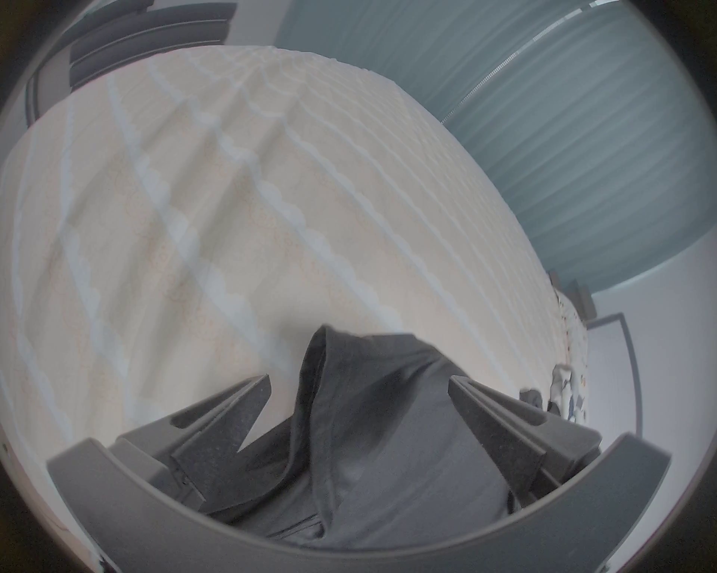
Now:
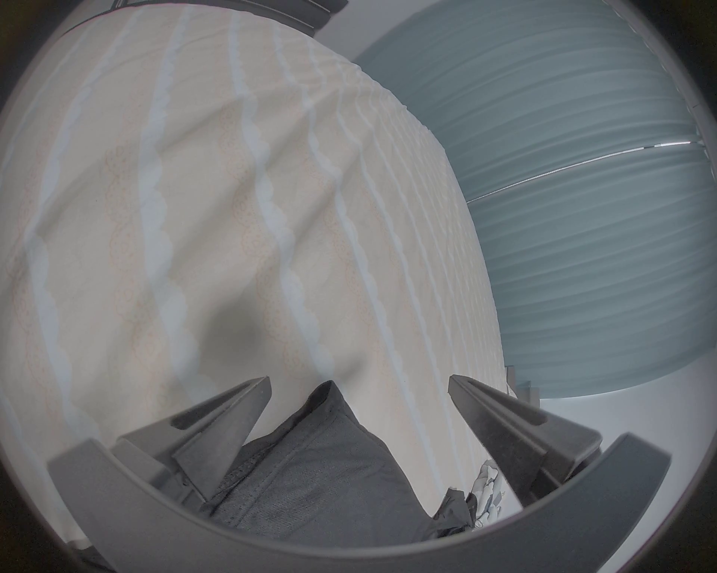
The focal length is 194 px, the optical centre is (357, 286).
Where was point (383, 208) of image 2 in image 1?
[337, 131]
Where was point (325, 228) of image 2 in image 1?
[284, 151]
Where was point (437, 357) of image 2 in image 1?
[451, 244]
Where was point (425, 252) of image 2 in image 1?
[398, 157]
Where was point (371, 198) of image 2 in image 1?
[322, 126]
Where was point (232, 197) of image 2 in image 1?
[203, 151]
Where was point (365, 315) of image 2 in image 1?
[347, 204]
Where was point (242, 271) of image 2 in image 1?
[223, 188]
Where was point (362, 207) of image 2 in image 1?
[315, 133]
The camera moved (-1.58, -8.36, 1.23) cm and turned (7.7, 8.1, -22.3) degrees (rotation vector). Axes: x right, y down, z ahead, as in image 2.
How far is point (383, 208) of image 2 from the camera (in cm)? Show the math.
Same point in image 1: (337, 131)
Lens distortion: too large to triangulate
Estimated depth ≈ 23.2 cm
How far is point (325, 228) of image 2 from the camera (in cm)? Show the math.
Same point in image 1: (284, 151)
Lens distortion: too large to triangulate
Estimated depth ≈ 15.5 cm
